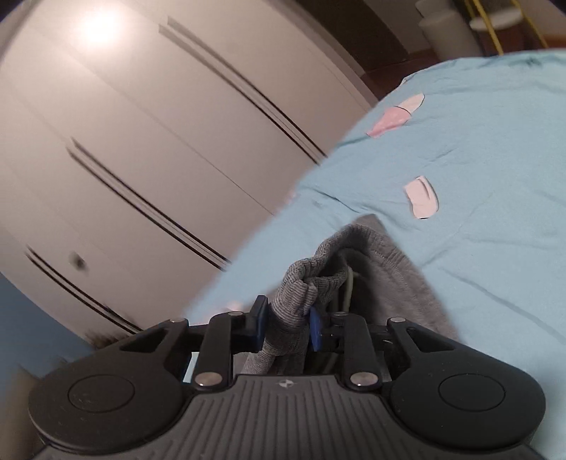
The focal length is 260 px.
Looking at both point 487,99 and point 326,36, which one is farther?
point 326,36

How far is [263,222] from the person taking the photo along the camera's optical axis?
1.50 metres

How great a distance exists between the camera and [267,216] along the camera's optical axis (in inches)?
58.80

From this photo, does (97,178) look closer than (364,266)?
No

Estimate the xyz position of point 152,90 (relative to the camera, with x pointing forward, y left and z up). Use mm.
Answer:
(1057, 683, 759)

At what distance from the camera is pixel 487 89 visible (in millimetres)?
296

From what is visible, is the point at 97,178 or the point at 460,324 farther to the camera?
the point at 97,178

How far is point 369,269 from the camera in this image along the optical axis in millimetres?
270

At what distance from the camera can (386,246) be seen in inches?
10.83

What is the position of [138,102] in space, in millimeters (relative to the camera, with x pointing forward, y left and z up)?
(1062, 761, 704)

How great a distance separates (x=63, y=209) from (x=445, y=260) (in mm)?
1754

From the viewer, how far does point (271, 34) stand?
3.506 feet

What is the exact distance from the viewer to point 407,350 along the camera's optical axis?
6.6cm

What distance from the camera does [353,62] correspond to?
258.7cm

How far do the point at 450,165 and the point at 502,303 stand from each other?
8.38 inches

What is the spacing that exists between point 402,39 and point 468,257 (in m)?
2.58

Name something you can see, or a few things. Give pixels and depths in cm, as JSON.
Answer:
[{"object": "light blue bedsheet", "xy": [495, 149], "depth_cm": 24.8}, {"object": "grey knit pants", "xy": [400, 280], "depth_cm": 25.0}]

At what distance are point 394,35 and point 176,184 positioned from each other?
2.32 metres
